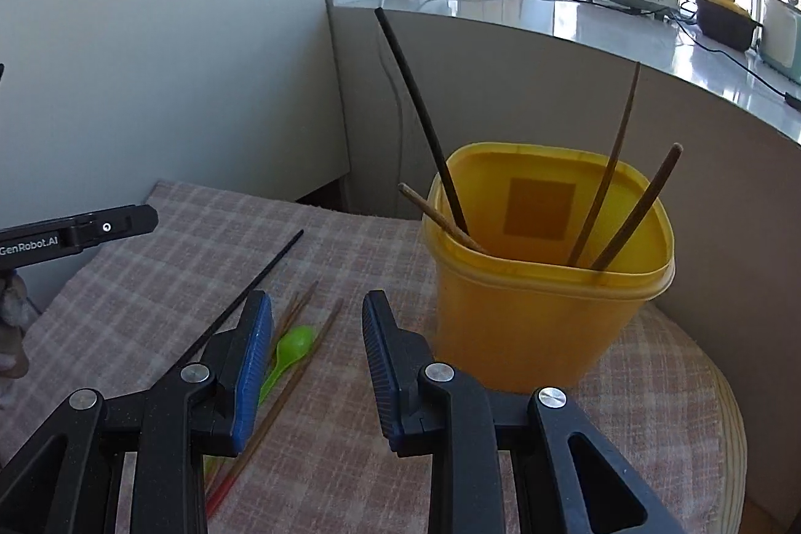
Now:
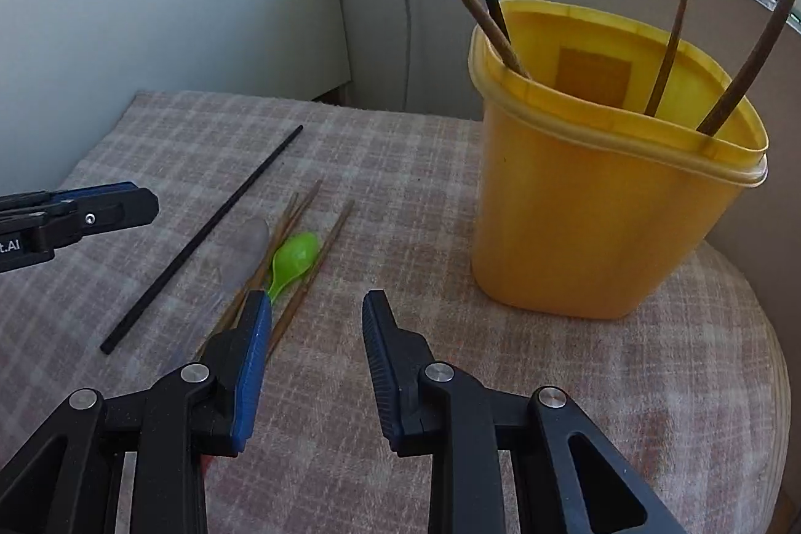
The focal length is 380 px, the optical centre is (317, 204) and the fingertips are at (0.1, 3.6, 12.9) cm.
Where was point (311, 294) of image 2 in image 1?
[306, 374]
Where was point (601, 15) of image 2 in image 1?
[547, 149]
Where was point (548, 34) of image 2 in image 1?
[501, 168]
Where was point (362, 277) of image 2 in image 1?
[347, 363]
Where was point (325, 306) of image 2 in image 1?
[317, 384]
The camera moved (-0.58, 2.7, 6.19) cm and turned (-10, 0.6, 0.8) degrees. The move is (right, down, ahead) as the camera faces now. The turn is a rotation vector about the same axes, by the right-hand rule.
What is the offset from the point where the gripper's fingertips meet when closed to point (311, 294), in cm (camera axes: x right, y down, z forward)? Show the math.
In image 1: (306, 374)
Lens distortion: small
Without the rotation = (306, 374) rotated by (10, -0.6, -0.8) degrees = (305, 300)
Parallax in x = 305 - 311 = -6 px, too small to triangulate
Depth by eye ≈ 22.0 cm
Right of the camera = (x - centre x) * depth / focal length = (311 - 317) * 22.0 / 380 = -0.3 cm
Down from the camera = (y - centre y) * depth / focal length = (294 - 204) * 22.0 / 380 = 5.2 cm
From the fingertips = (right, down, depth) - fingertips = (-0.3, 5.2, 22.0) - (0.1, 3.6, 12.9) = (-0.4, 1.6, 9.1) cm
Between the fingers? no
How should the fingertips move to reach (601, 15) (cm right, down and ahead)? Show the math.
In image 1: (547, 149)
Lens distortion: too large to triangulate
Depth by eye ≈ 13.9 cm
Right of the camera ≈ 14.9 cm
Down from the camera ≈ -10.0 cm
From the fingertips = (right, down, depth) - fingertips = (14.9, -10.0, 13.9) - (0.1, 3.6, 12.9) = (14.8, -13.6, 1.0) cm
Between the fingers? no
